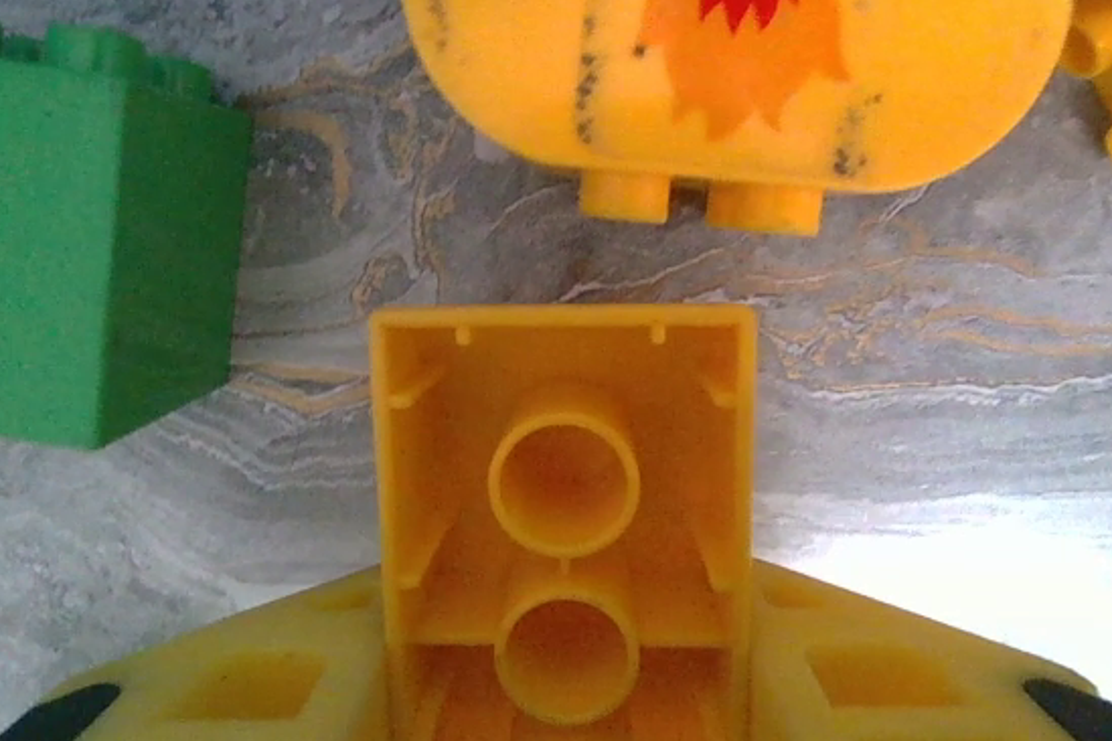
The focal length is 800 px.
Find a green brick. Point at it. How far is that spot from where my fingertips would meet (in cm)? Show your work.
Where the fingertips would meet: pixel (563, 603), depth ~ 9.3 cm
Green brick: pixel (71, 167), depth ~ 7.8 cm
Forward = object depth - fingertip depth = 7.8 - 9.3 = -1.5 cm
Right of the fingertips ~ -4.9 cm
Down from the fingertips ~ -4.9 cm
Straight-line distance = sqrt(forward**2 + right**2 + down**2) = sqrt((-1.5)**2 + (-4.9)**2 + (-4.9)**2) = 7.1 cm
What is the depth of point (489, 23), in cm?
7.5
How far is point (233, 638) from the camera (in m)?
0.07
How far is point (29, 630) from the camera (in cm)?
11.8
